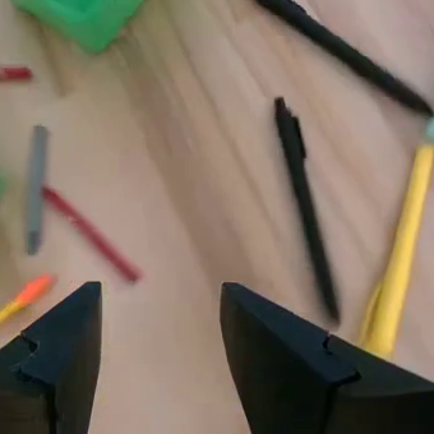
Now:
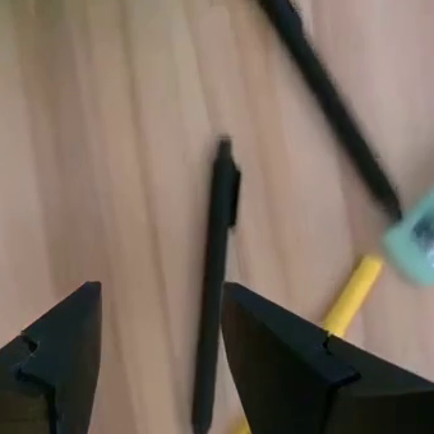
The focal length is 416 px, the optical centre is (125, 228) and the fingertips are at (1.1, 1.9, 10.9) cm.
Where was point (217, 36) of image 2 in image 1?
[249, 38]
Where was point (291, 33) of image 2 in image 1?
[298, 19]
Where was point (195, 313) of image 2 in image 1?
[298, 224]
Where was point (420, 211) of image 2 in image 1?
out of view
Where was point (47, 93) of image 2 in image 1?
[149, 110]
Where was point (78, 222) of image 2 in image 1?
[192, 185]
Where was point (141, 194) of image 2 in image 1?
[232, 158]
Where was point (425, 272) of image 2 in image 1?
out of view
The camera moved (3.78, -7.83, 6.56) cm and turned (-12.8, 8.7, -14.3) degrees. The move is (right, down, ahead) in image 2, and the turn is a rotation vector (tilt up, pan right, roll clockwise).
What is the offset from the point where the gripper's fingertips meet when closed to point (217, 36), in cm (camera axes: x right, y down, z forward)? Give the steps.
In image 1: (249, 38)
Lens distortion: small
Without the rotation = (249, 38) rotated by (12.8, -8.7, 14.3) degrees = (253, -42)
Shift in y = -42 - 36 = -78 px
Pixels from centre = -42 - 228 = -270 px
Depth = (focal length * move down - pixels from centre * move ahead) / shift = (416 * (-7.83) - (-270) * 6.56) / (-78) = (-3257.28 - (-1771.2)) / (-78) = -1486.08 / (-78) = 19.1 cm
Right of the camera = (x - centre x) * depth / focal length = (217 - 125) * 19.1 / 416 = 4.2 cm
Down from the camera = (y - centre y) * depth / focal length = (36 - 228) * 19.1 / 416 = -8.8 cm
From the fingertips = (right, down, depth) - fingertips = (4.2, -8.8, 19.1) - (1.1, 1.9, 10.9) = (3.1, -10.7, 8.2) cm
Between the fingers? no
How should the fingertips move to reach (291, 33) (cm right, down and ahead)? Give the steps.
In image 1: (298, 19)
Lens distortion: small
Without the rotation = (298, 19) rotated by (12.8, -8.7, 14.3) degrees = (306, -46)
Shift in y = -46 - 33 = -79 px
Pixels from centre = -46 - 228 = -274 px
Depth = (focal length * move down - pixels from centre * move ahead) / shift = (416 * (-7.83) - (-274) * 6.56) / (-79) = (-3257.28 - (-1797.44)) / (-79) = -1459.84 / (-79) = 18.5 cm
Right of the camera = (x - centre x) * depth / focal length = (291 - 125) * 18.5 / 416 = 7.4 cm
Down from the camera = (y - centre y) * depth / focal length = (33 - 228) * 18.5 / 416 = -8.7 cm
From the fingertips = (right, down, depth) - fingertips = (7.4, -8.7, 18.5) - (1.1, 1.9, 10.9) = (6.3, -10.6, 7.6) cm
Between the fingers? no
